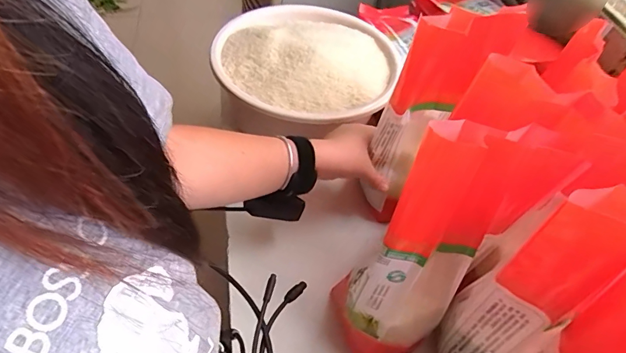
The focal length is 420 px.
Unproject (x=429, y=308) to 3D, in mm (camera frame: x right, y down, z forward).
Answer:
(109, 126, 407)

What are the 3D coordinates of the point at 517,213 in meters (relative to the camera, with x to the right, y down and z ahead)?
(0.173, 0.032, 0.378)

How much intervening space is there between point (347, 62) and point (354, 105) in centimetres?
7.4

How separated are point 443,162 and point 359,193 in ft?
0.940

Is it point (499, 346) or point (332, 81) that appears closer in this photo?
point (499, 346)

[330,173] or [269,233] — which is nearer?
[330,173]

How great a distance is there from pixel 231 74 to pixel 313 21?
178 mm

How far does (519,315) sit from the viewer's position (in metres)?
0.347

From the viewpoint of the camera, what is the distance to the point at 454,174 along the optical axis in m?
0.314

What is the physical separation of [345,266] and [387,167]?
0.135 m

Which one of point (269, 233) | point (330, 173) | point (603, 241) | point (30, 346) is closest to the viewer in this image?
point (30, 346)

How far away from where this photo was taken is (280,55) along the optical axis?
1.947ft

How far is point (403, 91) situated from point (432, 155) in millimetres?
161

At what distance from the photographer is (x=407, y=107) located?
464 millimetres

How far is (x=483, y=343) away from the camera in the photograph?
38.5cm

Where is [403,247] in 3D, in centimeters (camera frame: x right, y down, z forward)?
(7.2, 5.8, 34.8)

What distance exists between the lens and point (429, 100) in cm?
47.3

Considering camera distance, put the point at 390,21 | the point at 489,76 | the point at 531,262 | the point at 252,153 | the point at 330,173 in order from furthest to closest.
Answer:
the point at 390,21 > the point at 330,173 > the point at 252,153 > the point at 489,76 > the point at 531,262

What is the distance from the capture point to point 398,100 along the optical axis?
463 mm

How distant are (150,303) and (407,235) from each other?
222 millimetres

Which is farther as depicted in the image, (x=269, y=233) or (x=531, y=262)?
(x=269, y=233)

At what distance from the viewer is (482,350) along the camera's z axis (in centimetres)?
38.7

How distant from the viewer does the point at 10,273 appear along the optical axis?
0.130 metres
